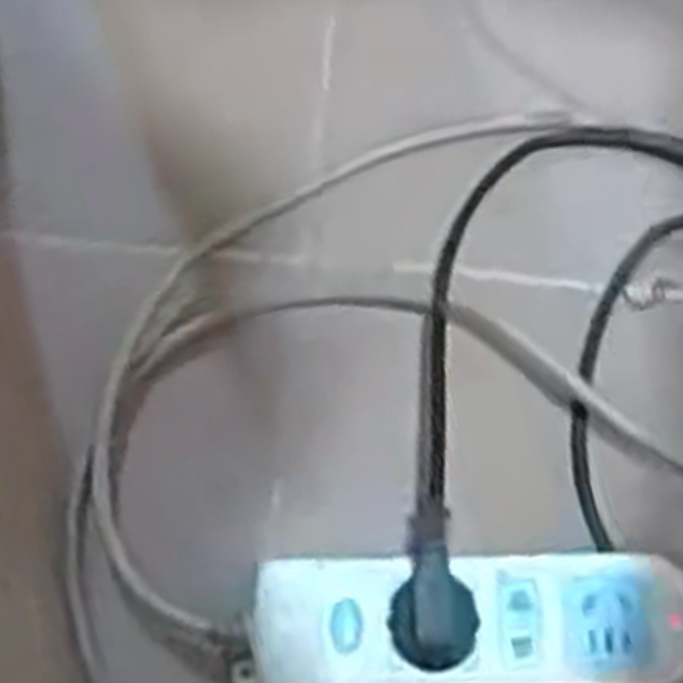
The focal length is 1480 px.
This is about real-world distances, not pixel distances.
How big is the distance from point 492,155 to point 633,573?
0.195 m

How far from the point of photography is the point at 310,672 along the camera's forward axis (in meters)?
0.567

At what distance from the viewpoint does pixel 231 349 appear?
0.627 meters

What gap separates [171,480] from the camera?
608mm

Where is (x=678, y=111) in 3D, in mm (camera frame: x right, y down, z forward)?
(150, -103, 657)

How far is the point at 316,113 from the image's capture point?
655 mm

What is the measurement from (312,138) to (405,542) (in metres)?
0.181

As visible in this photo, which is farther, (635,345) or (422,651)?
(635,345)

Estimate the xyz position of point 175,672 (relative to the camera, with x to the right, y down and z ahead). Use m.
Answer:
(-0.065, 0.129, 0.585)

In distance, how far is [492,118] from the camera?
25.75 inches

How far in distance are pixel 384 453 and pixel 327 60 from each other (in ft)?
0.588

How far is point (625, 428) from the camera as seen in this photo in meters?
0.607

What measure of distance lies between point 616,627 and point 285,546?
0.134 meters

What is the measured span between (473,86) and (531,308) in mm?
114

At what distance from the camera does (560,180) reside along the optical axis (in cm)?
63.1

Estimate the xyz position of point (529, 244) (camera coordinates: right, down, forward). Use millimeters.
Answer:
(78, -40, 617)

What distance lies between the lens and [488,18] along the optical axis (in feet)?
2.194

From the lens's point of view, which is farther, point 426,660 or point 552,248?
point 552,248

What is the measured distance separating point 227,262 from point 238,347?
38mm

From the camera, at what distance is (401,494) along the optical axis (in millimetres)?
613

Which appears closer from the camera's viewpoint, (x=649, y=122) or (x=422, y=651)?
(x=422, y=651)
